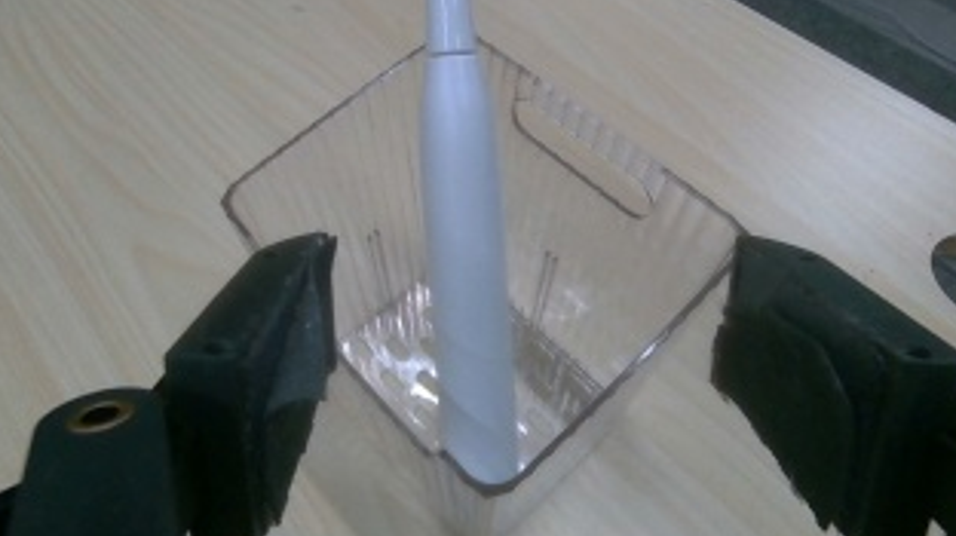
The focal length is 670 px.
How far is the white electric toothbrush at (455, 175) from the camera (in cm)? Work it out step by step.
Actual size ≈ 2.2 cm
Edge pixels: (424, 178), (497, 173)
Size in the image = √((497 - 424)² + (178 - 173)²) = 73 px
Distance from the camera = focal length × actual size / size in the image = 670 × 2.2 / 73 = 20.2 cm
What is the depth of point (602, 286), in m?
0.221
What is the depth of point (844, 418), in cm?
7.3
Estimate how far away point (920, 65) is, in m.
1.261
